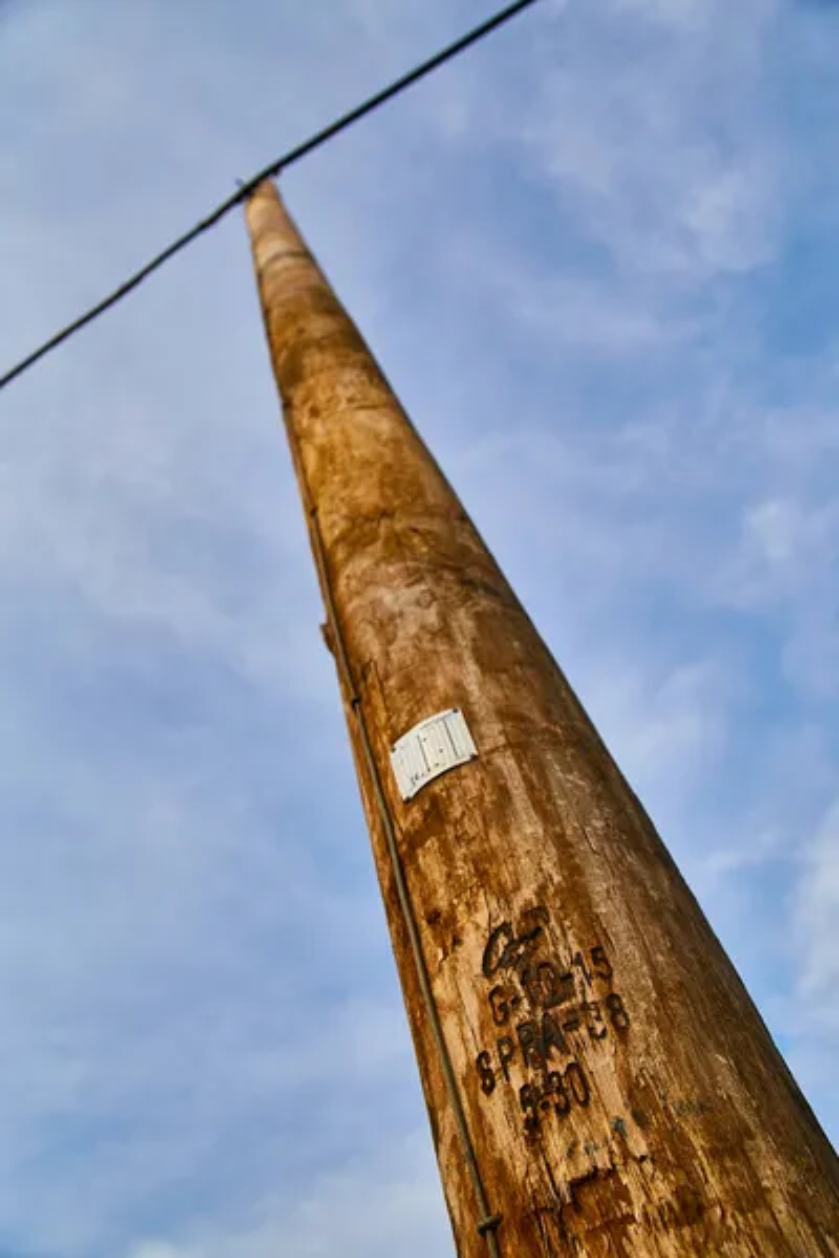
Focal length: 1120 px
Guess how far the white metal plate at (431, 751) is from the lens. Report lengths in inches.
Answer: 41.9
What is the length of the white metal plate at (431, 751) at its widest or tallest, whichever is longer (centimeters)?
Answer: 8.5
